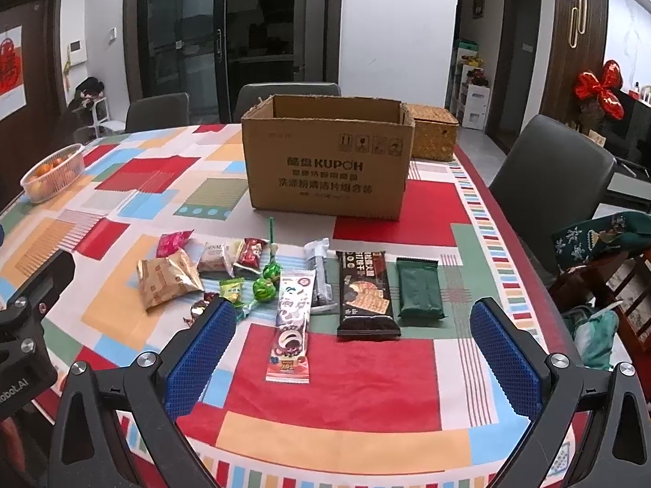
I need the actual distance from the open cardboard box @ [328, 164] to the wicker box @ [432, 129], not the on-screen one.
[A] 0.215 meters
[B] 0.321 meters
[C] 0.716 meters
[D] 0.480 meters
B
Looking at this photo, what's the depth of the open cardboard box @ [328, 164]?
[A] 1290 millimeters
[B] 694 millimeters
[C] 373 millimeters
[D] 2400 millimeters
C
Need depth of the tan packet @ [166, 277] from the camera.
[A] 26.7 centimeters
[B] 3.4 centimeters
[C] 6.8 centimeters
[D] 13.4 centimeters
A
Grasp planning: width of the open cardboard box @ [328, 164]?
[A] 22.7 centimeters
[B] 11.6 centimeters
A
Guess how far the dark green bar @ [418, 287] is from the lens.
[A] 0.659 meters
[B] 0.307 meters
B
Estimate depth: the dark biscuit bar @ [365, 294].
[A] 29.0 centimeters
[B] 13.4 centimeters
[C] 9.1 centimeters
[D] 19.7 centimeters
A
